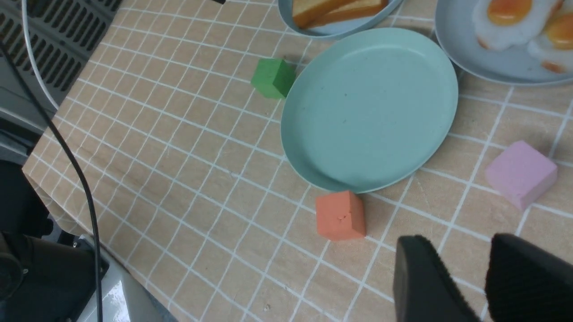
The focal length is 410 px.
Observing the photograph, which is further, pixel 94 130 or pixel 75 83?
pixel 75 83

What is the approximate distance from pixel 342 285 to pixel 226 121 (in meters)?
0.266

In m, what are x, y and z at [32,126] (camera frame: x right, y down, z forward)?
(-0.507, -0.081, 0.786)

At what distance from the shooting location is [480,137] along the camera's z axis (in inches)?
14.27

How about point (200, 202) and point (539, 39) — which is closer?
point (539, 39)

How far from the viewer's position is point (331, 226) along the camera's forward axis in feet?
1.191

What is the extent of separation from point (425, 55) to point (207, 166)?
28.6 cm

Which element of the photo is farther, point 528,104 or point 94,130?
point 94,130

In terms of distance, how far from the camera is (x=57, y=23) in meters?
0.901

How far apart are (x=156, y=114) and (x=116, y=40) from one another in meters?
0.244

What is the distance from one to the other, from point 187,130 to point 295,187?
205mm

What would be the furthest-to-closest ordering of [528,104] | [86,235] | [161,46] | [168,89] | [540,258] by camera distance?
[161,46] > [168,89] > [86,235] > [528,104] > [540,258]

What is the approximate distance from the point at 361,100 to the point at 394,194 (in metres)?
0.114

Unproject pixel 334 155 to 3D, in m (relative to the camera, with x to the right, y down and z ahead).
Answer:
(0.041, -0.014, 0.427)

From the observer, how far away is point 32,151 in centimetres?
79.2

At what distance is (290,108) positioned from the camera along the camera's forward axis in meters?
0.466

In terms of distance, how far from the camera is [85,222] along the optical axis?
592 mm

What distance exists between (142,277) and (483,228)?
38.7cm

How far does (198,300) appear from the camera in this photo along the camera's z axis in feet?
1.457

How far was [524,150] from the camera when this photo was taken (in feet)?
1.012

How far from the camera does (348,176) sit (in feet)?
1.346

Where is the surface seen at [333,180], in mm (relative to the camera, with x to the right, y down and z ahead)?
(39, 12, 415)

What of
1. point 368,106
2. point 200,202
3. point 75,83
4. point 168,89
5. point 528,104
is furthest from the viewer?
point 75,83
